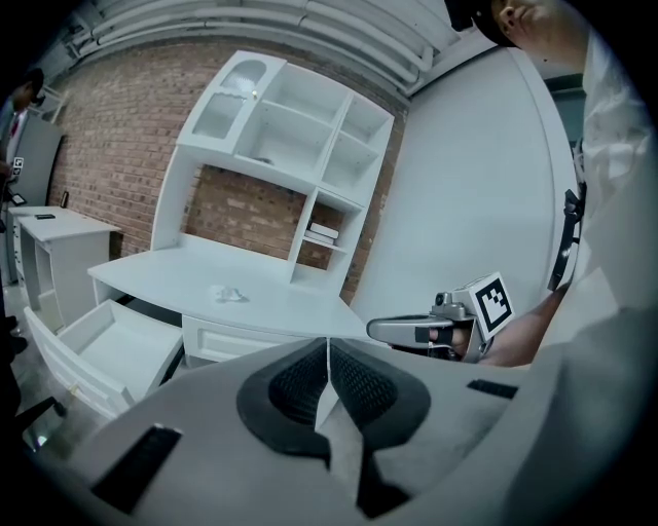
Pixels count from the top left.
What's the spatial distance between the surface at [317, 188] and the surface at [332, 295]?
(A) 116.1 cm (B) 55.6 cm (C) 26.7 cm
(B)
Okay, the surface at [317, 188] versus the surface at [313, 254]: which one's closer to the camera?
(A) the surface at [313, 254] (B) the surface at [317, 188]
(B)
Verify: the surface at [332, 295] has smaller depth from the camera than the surface at [373, 327].
(A) Yes (B) No
(B)
